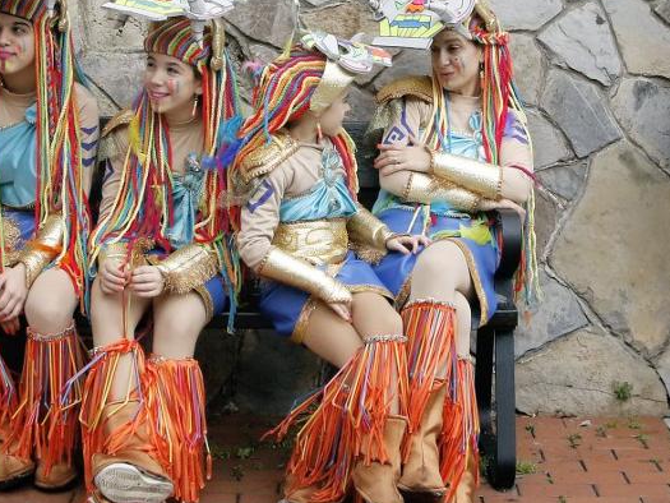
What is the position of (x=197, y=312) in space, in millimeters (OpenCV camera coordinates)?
(-423, 187, 4952)

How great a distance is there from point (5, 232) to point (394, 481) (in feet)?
4.91

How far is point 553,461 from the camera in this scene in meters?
5.51

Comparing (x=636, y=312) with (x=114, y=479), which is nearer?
(x=114, y=479)

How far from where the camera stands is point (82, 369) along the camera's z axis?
4.99 meters

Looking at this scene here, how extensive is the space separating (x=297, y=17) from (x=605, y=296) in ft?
4.98

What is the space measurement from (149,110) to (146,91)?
2.6 inches

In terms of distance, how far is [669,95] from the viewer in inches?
235

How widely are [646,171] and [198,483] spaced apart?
2.13 metres

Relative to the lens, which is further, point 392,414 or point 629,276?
point 629,276

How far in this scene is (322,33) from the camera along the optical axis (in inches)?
211

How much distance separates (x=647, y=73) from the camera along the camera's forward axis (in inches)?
235

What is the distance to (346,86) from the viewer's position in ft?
16.4

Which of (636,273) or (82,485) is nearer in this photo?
(82,485)

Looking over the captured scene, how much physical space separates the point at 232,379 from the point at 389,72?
125cm

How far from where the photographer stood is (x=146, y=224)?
201 inches

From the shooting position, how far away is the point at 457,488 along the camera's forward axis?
187 inches

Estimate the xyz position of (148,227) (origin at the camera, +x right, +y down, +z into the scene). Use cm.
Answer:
(-59, -7, 511)

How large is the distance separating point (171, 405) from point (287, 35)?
63.3 inches

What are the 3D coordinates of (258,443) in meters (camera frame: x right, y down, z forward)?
(-0.27, 0.66, 5.59)

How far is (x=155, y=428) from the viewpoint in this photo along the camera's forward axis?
477 cm
